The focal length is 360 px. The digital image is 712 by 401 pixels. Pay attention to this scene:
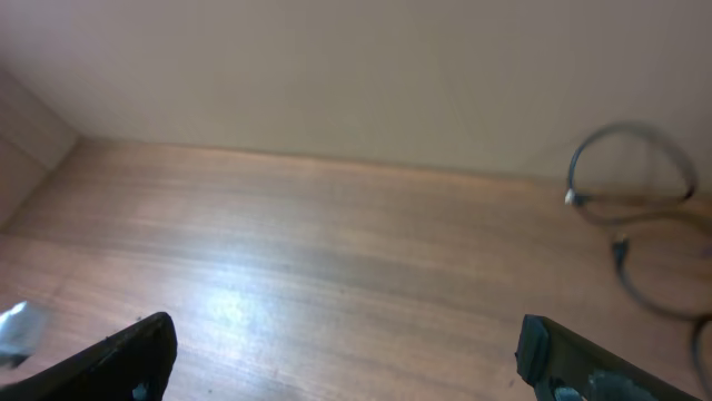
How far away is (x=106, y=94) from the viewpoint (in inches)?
28.16

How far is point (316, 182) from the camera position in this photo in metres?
0.670

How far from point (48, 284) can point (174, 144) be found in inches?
14.11

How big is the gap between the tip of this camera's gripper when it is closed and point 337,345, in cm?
44.2

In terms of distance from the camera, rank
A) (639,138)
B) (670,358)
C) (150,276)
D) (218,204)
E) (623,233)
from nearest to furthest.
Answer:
(670,358) → (639,138) → (623,233) → (150,276) → (218,204)

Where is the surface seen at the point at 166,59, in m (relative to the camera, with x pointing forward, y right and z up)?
(0.580, -0.301, 0.227)

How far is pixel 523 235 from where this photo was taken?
536mm

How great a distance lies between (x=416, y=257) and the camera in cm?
55.0

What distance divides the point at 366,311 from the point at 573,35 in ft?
1.383

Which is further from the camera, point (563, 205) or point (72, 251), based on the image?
point (72, 251)

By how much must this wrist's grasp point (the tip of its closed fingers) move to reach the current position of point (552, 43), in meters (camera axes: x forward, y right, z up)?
(0.295, 0.218, 0.204)

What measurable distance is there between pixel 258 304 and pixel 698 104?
2.031ft

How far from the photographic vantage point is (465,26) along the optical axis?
39.9cm

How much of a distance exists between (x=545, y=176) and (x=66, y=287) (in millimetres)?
857

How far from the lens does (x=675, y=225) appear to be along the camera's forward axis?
49.8 cm

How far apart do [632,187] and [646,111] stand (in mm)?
155

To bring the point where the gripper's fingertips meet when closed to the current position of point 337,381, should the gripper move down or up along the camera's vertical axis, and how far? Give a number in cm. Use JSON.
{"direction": "down", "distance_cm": 20.7}

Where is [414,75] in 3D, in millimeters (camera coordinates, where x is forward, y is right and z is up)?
(475, 82, 164)

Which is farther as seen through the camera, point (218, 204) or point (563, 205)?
point (218, 204)

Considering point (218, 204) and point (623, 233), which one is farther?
point (218, 204)

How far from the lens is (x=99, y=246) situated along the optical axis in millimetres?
692

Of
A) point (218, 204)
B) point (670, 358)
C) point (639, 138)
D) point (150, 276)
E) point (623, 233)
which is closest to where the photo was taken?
point (670, 358)

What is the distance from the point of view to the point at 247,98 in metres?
0.609

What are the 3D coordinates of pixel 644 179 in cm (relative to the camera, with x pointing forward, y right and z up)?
(51.8, 42.4, 2.9)

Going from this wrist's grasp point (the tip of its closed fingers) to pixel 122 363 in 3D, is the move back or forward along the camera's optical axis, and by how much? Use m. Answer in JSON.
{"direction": "back", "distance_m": 0.022}

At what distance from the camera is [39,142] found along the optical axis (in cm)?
82.1

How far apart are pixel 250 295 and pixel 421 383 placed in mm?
285
